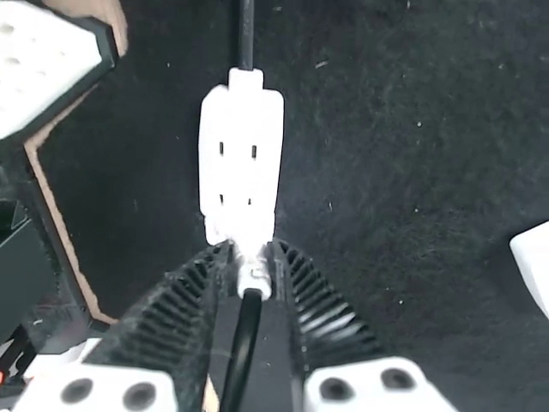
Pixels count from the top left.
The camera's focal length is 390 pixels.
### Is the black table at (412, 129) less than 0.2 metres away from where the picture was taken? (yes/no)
Yes

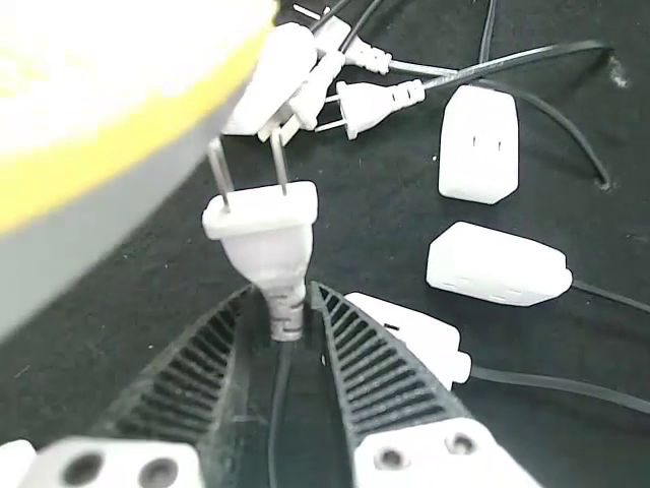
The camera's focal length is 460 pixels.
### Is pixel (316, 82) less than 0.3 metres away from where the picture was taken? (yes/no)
Yes

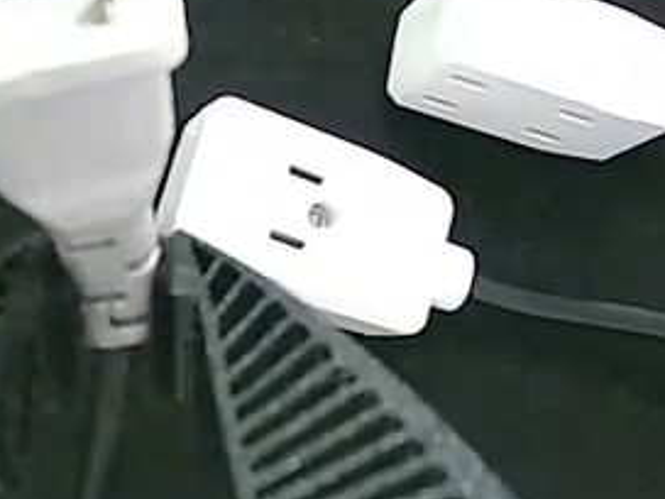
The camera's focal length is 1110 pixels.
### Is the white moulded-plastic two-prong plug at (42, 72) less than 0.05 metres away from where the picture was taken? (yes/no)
No

